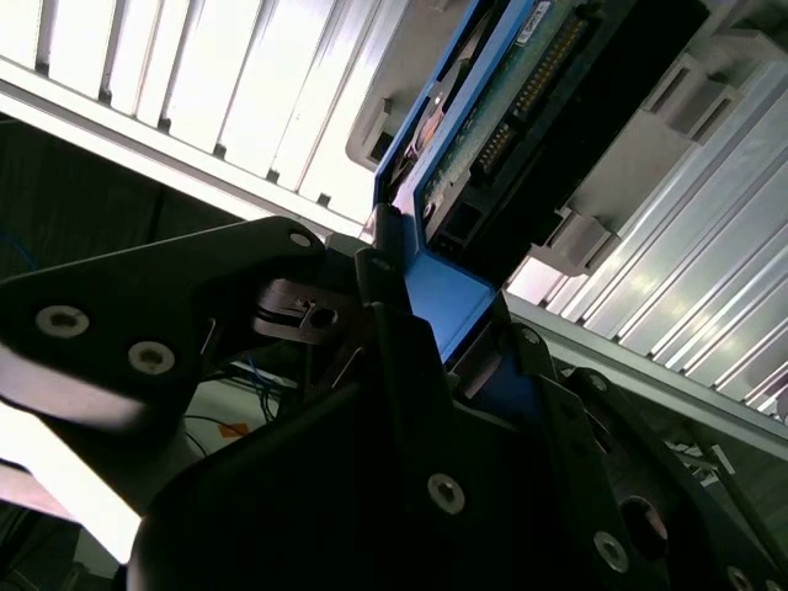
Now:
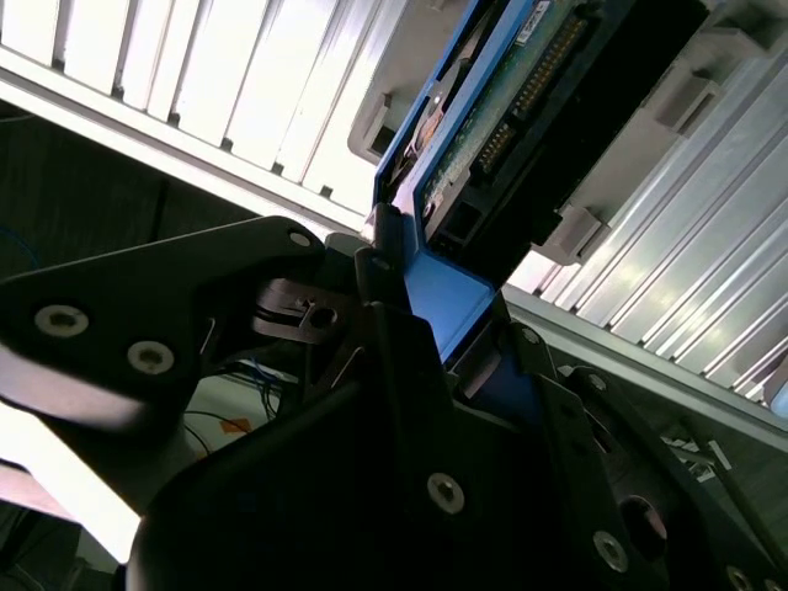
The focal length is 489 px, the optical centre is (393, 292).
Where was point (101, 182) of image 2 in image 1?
[98, 185]
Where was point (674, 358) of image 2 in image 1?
[684, 371]
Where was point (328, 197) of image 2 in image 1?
[325, 205]
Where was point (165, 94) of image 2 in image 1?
[155, 99]
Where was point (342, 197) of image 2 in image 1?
[340, 206]
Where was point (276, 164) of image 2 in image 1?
[271, 171]
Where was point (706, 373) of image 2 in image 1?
[716, 386]
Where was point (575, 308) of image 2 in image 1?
[582, 319]
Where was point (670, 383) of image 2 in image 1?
[678, 395]
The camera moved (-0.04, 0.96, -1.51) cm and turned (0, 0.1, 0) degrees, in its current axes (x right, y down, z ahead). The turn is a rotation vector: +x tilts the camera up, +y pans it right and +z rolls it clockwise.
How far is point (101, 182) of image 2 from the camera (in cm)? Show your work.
In image 1: (98, 185)
Lens distortion: small
Corrected for the turn = (98, 185) rotated by (0, -0.1, 0) degrees = (97, 185)
Parallax in x = 97 - 101 = -4 px, too small to triangulate
Depth ≈ 123.8 cm
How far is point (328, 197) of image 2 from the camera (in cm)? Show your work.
In image 1: (325, 205)
Lens distortion: small
Corrected for the turn = (325, 205) rotated by (0, -0.1, 0) degrees = (324, 205)
Parallax in y = 205 - 197 = 8 px, too small to triangulate
Depth ≈ 38.1 cm
